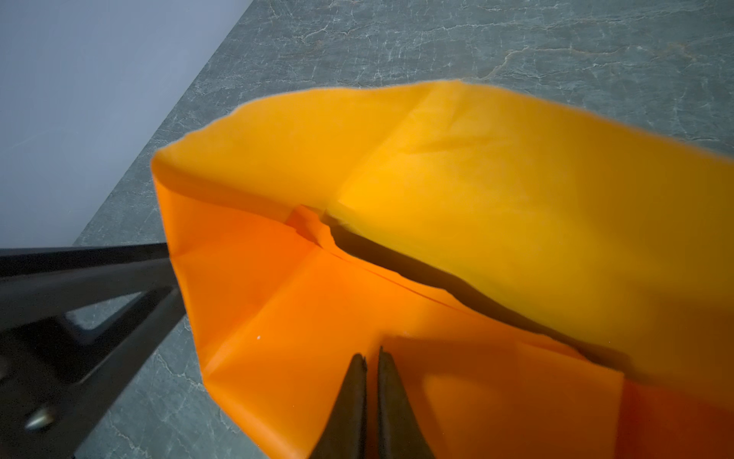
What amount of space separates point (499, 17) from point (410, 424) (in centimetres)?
40.1

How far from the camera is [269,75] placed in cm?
40.0

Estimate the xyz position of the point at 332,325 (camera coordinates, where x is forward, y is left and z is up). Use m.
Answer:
(0.109, 0.016, -0.042)

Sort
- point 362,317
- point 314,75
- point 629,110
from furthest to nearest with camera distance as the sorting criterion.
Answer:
point 314,75
point 629,110
point 362,317

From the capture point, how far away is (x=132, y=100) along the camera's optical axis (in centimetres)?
41.3

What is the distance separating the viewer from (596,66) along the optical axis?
0.841ft

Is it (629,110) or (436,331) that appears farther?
(629,110)

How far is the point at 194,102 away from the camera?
0.434 metres

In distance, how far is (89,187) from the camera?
39.6cm

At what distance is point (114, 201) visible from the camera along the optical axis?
40.0cm

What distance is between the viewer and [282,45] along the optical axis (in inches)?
16.47

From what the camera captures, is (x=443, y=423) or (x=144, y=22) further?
(x=144, y=22)

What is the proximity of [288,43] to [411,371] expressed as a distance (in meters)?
0.479

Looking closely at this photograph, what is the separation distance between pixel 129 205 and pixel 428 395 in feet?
1.615

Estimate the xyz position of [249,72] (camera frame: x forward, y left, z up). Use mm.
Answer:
(418, 198, 226)

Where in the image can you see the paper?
(476, 179)

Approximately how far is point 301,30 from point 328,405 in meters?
0.490

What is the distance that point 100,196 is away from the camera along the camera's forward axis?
1.342 ft
